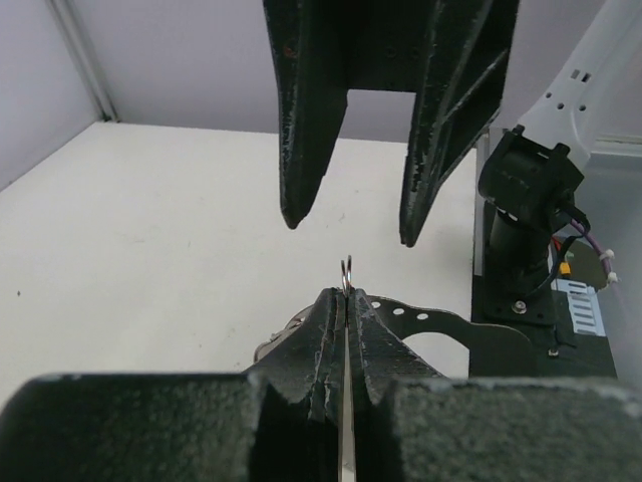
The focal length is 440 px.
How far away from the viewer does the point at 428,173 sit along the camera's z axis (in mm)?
138

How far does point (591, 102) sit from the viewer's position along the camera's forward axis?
0.359m

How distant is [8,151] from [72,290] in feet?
1.060

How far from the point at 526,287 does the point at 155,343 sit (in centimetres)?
38.6

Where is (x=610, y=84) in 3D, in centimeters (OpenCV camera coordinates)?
(24.7, -13.3, 35.1)

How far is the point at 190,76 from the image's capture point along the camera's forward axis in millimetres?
786

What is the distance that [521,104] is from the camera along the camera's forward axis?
25.85 inches

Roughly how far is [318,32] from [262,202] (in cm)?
46.7

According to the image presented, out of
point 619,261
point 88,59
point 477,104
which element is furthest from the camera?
point 88,59

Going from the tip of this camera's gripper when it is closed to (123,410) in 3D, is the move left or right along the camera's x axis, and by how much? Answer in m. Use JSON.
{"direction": "left", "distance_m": 0.024}

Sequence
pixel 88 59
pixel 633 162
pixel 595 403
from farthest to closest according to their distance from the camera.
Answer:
1. pixel 88 59
2. pixel 633 162
3. pixel 595 403

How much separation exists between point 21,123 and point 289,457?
0.832 metres

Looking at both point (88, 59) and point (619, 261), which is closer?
point (619, 261)

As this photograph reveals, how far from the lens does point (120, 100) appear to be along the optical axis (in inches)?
33.88

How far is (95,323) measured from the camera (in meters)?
0.475

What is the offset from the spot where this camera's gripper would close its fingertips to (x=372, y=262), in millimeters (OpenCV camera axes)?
(52, 6, 357)

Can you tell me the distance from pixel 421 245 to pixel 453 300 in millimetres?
91

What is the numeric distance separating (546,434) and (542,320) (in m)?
0.444

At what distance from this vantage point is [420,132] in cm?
13.2

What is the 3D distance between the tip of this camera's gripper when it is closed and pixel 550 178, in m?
0.305

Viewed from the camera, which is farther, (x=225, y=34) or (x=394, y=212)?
(x=225, y=34)

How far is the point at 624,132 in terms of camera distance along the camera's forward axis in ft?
2.089

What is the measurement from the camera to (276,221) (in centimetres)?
57.6

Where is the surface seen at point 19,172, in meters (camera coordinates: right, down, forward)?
(-0.469, -0.107, 0.708)

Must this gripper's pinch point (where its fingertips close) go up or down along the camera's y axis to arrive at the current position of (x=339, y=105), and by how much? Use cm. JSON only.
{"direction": "up", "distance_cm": 7.5}

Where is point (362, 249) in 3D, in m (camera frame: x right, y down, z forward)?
(0.051, 0.010, 0.523)
